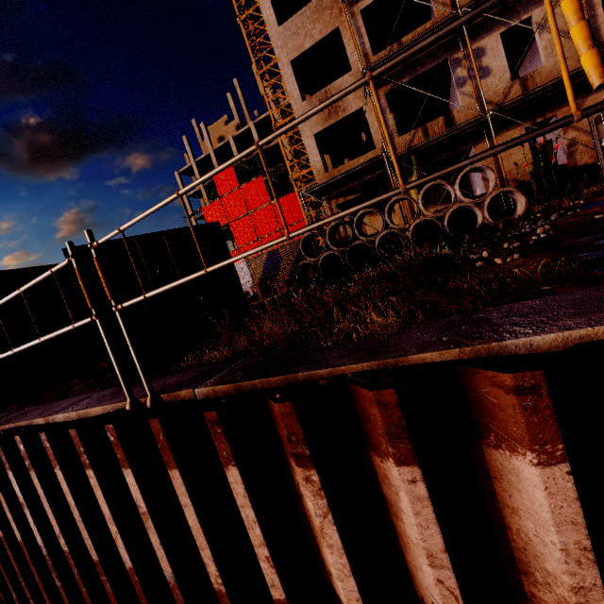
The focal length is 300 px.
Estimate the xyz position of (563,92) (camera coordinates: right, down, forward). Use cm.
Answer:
(1049, -841, 1210)

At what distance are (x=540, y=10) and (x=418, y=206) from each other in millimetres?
9680

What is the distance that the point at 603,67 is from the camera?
9.35m

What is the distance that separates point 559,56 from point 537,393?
119 cm

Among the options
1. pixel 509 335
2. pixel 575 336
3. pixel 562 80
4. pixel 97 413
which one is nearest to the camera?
pixel 575 336

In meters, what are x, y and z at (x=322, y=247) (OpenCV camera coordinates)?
(1.29, -3.44, 19.14)

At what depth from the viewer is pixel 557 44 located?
1065mm

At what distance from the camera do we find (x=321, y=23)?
15312 millimetres

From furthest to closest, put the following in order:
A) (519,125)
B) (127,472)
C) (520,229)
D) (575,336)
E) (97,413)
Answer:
(519,125)
(520,229)
(97,413)
(127,472)
(575,336)

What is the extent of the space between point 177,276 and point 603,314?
13.0 ft

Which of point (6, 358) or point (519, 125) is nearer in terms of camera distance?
point (6, 358)

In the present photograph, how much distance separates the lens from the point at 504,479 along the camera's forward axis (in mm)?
1233

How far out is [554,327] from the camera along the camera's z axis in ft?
4.14

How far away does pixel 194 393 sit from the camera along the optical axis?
2291 millimetres

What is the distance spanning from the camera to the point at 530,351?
126cm

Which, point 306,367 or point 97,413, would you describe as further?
point 97,413

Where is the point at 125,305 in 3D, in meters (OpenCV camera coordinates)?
(-1.33, 0.03, 2.29)

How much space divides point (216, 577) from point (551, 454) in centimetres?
217

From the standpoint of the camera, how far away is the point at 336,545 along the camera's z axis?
1538 millimetres

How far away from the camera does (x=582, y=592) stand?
1110mm

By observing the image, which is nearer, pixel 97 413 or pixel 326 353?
pixel 326 353

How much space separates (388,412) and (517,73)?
86.0 feet

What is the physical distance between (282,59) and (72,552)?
20.7 meters
